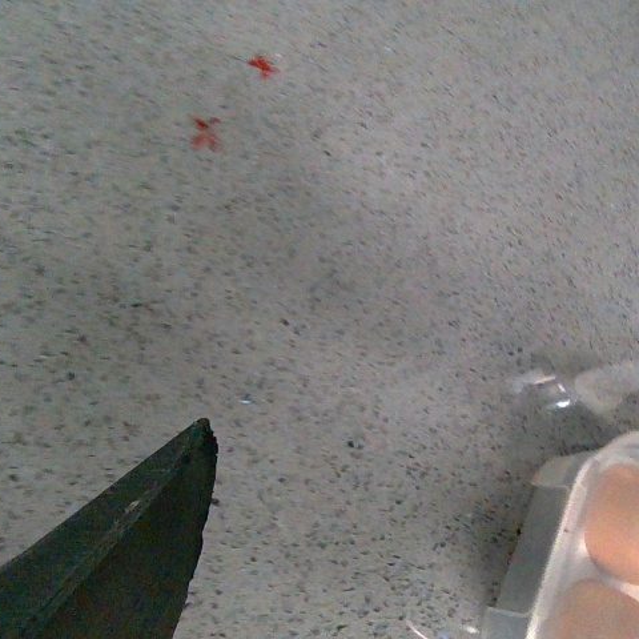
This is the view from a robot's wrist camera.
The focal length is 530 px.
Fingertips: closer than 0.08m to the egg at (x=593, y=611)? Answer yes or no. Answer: No
